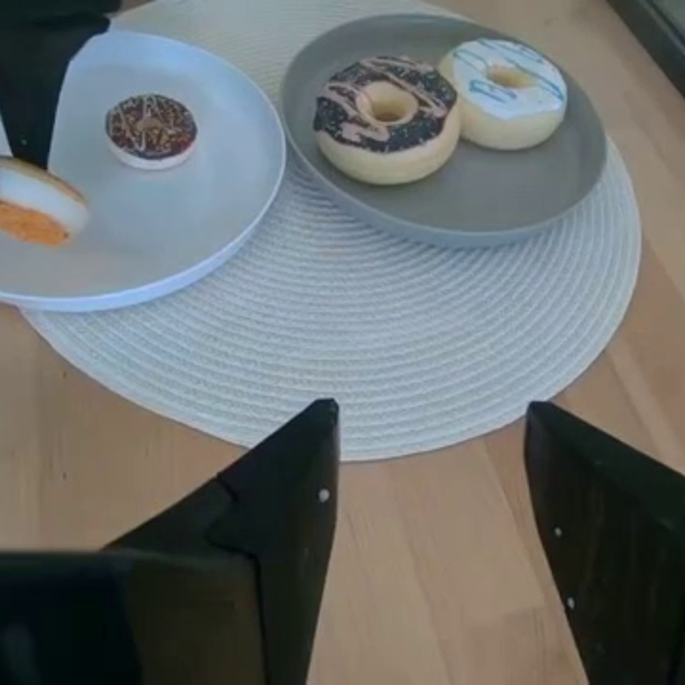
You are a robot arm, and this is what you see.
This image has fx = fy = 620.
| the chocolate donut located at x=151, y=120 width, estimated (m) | 0.046 |
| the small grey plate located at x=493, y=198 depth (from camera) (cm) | 35.0 |
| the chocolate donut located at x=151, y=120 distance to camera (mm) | 328 |
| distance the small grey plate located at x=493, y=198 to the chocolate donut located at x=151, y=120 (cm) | 19.1 |
